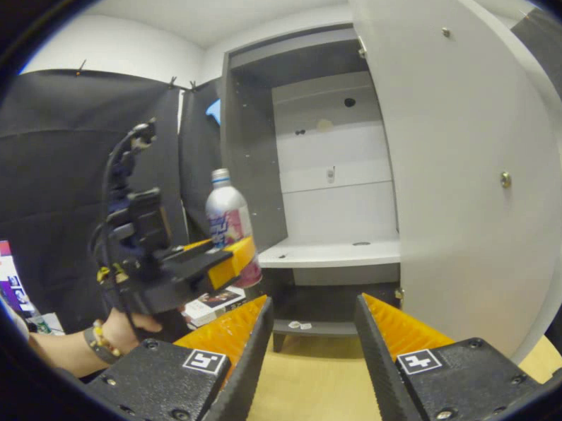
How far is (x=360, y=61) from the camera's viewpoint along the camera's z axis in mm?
512

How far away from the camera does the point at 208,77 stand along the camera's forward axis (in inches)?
50.24

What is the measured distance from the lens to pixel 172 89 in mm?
1143

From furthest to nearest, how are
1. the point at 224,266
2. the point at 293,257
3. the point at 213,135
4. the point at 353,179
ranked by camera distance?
the point at 213,135
the point at 353,179
the point at 293,257
the point at 224,266

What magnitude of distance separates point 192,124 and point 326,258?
117.3 centimetres

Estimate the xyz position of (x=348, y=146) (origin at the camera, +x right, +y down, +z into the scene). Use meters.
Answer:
(0.204, -0.225, 0.651)

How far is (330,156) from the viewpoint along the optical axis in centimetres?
67.5

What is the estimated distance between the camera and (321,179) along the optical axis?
2.272ft

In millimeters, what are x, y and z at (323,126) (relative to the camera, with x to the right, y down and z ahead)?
(129, -308, 674)

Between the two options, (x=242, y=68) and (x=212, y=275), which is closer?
(x=212, y=275)

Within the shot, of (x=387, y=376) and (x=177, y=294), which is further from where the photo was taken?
(x=177, y=294)

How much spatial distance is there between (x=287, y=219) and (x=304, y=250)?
210 mm

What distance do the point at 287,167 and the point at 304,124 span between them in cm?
17.1

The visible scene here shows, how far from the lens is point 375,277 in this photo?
0.672m

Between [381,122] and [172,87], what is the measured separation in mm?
1293

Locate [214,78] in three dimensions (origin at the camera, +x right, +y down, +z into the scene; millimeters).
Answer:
(-482, -992, 1237)

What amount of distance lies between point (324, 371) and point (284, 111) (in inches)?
35.25

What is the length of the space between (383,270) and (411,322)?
25.46 inches

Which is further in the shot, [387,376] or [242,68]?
[242,68]

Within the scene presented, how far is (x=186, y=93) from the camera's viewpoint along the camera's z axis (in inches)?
47.79

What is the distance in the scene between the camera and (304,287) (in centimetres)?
73.7

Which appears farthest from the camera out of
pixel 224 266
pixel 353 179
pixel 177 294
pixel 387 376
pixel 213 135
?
pixel 213 135

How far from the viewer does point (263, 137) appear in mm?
654
